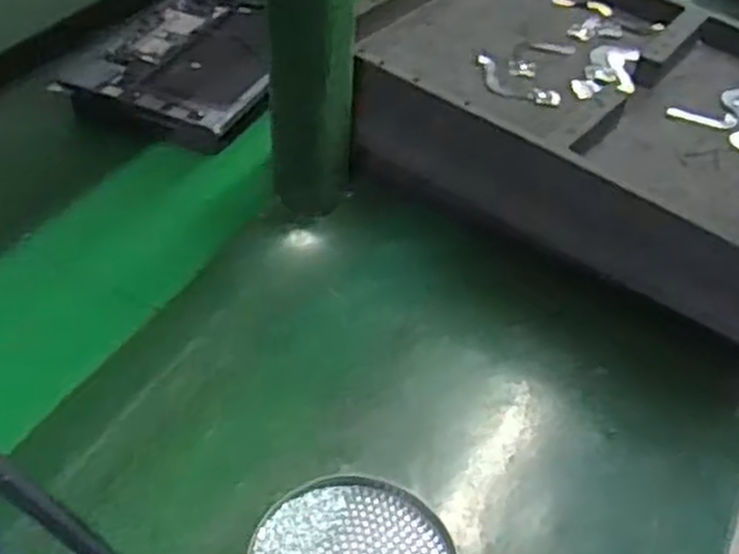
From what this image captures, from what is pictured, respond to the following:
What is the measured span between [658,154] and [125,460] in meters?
0.43

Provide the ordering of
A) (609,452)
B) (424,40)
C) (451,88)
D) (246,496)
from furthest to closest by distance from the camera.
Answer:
1. (424,40)
2. (451,88)
3. (609,452)
4. (246,496)

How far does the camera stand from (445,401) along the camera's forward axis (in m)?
0.54

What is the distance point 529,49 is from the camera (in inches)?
27.84

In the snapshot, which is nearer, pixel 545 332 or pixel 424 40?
pixel 545 332

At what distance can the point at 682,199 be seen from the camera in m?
0.56

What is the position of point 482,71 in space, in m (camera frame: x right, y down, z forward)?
(0.092, -0.165, 0.670)

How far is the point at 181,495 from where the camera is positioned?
47.0 centimetres

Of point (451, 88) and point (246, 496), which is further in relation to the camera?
point (451, 88)

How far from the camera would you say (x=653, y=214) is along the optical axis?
52.5cm

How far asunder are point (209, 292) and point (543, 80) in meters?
0.32

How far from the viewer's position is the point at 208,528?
0.46 metres

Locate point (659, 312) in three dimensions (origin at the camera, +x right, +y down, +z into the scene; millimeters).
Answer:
(206, 26, 580)

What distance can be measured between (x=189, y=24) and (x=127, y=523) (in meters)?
0.55

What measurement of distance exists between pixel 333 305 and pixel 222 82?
29.1 cm

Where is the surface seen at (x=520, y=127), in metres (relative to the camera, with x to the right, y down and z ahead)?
(0.104, -0.102, 0.567)

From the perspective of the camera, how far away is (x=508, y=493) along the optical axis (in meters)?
0.49

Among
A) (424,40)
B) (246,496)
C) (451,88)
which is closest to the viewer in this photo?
(246,496)

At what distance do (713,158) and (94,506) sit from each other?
48.8 centimetres

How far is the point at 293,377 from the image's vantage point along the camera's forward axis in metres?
0.54

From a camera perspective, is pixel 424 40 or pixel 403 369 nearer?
pixel 403 369

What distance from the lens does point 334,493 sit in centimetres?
47.1

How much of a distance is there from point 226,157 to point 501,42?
0.26 m
